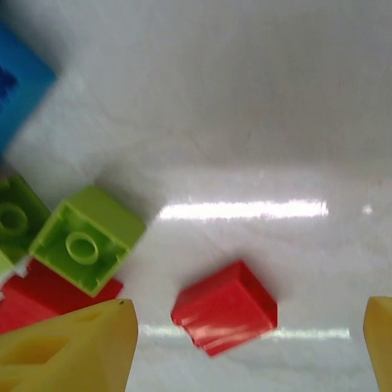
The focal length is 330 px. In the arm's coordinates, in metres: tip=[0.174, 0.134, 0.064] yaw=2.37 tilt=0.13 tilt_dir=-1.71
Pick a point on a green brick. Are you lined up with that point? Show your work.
Green brick: pixel (87, 238)
Spot straight below the gripper: (258, 223)
Gap right in the picture ≈ -0.067 m
Gap up in the picture ≈ 0.003 m
Picture right, in the arm's axes = (cos(yaw), sin(yaw)) = (cos(2.37), sin(2.37)) = (-0.717, 0.697)
Picture up, in the arm's axes = (-sin(yaw), cos(yaw)) = (-0.697, -0.717)
Move = gap right × picture right + gap up × picture up = -0.067 × (-0.717, 0.697) + 0.003 × (-0.697, -0.717) = (0.046, -0.049) m
Goal = tip + move = (0.174, 0.134) + (0.046, -0.049) = (0.220, 0.085) m
Length of the move = √(0.046² + (-0.049)²) = 0.067 m
Lined up (within 0.02 m)? 0.067 ≥ 0.02, so no
